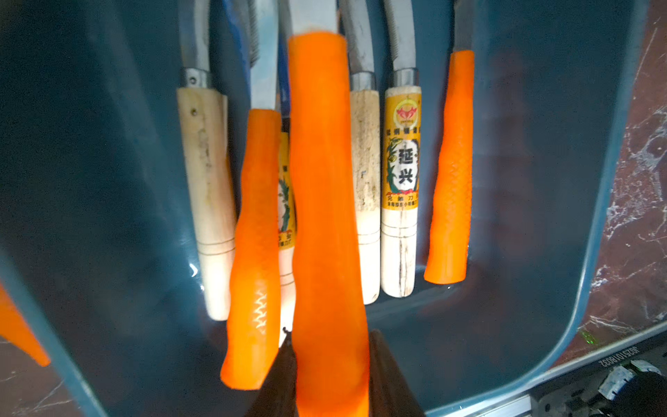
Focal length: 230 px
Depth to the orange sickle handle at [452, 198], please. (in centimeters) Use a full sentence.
Relative to the camera, the orange sickle handle at [452, 198] sits at a depth of 16 centimetres.
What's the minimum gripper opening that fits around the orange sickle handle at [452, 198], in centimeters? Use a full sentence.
The orange sickle handle at [452, 198] has a width of 2 centimetres.
